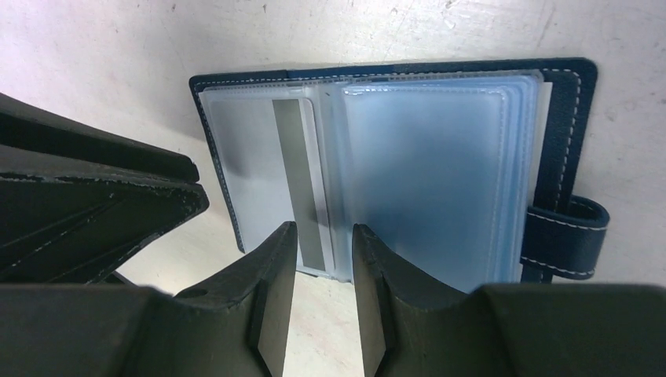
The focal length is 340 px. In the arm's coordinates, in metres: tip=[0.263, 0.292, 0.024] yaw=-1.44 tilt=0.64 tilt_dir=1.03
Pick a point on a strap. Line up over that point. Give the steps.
Strap: at (562, 239)
Spot straight below the gripper: (331, 221)
Error right in the picture ~ 0.084 m
Error up in the picture ~ 0.024 m (as if seen from straight overhead; perspective puts the point's pixel below the landing spot)
Picture right, in the arm's axes = (cos(yaw), sin(yaw)) = (cos(-1.44), sin(-1.44)) = (0.130, -0.991)
Picture up, in the arm's axes = (-sin(yaw), cos(yaw)) = (0.991, 0.130)
Move = error right * picture right + error up * picture up = 0.084 * (0.130, -0.991) + 0.024 * (0.991, 0.130) = (0.035, -0.080) m
Target = tip + move = (0.263, 0.292) + (0.035, -0.080) = (0.298, 0.212) m
Length of the move = sqrt(0.035**2 + (-0.080)**2) = 0.087 m
Already lined up (within 0.02 m)? 0.087 >= 0.02, so no
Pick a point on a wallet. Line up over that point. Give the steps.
Wallet: at (424, 151)
Spot straight below the gripper: (331, 221)
Error right in the picture ~ 0.038 m
Error up in the picture ~ 0.042 m
Picture right, in the arm's axes = (cos(yaw), sin(yaw)) = (cos(-1.44), sin(-1.44)) = (0.130, -0.991)
Picture up, in the arm's axes = (-sin(yaw), cos(yaw)) = (0.991, 0.130)
Move = error right * picture right + error up * picture up = 0.038 * (0.130, -0.991) + 0.042 * (0.991, 0.130) = (0.047, -0.032) m
Target = tip + move = (0.263, 0.292) + (0.047, -0.032) = (0.310, 0.260) m
Length of the move = sqrt(0.047**2 + (-0.032)**2) = 0.057 m
Already lined up (within 0.02 m)? 0.057 >= 0.02, so no
